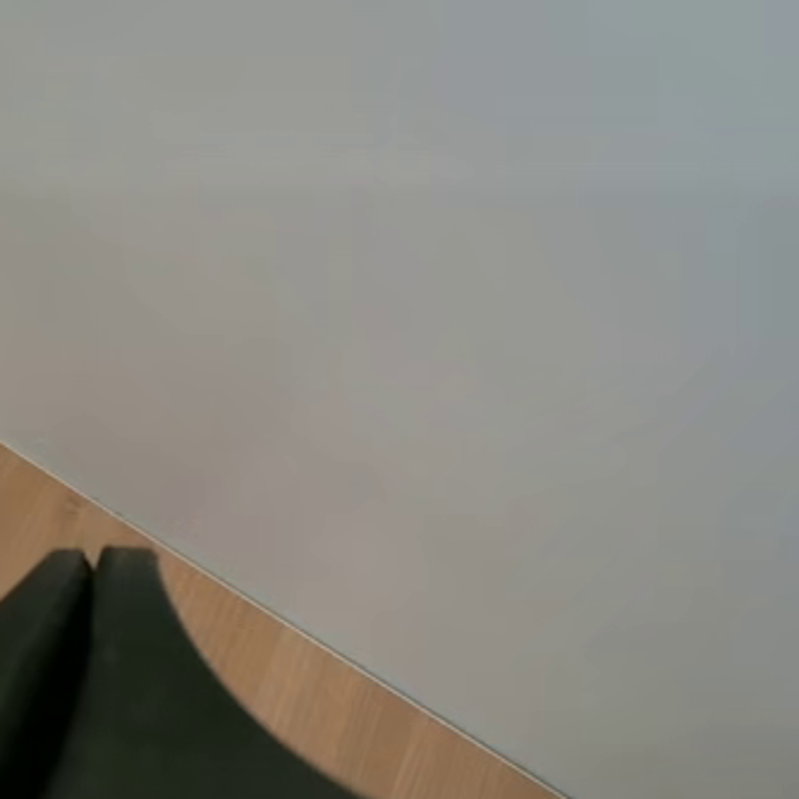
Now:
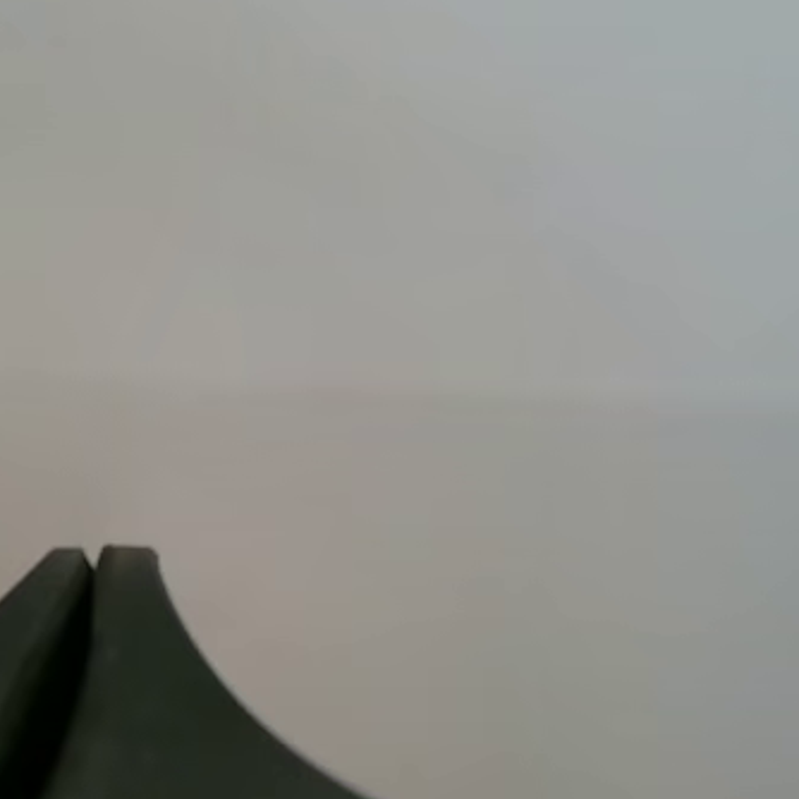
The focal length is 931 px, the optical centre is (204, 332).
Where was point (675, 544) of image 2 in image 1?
out of view
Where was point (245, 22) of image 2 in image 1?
out of view
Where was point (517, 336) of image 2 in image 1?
out of view
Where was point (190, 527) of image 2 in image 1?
[453, 360]
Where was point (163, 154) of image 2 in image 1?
out of view
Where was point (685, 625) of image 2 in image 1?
out of view
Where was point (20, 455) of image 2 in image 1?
[261, 281]
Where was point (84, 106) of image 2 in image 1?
out of view
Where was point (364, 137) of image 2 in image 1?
out of view
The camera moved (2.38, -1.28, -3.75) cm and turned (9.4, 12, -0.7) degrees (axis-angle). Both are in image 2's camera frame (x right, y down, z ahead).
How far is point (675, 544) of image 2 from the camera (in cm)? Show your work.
Match in image 1: out of view, so can't triangulate
Estimated depth ≈ 31.1 cm
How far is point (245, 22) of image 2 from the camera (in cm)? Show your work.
Match in image 1: out of view, so can't triangulate
Estimated depth ≈ 26.1 cm
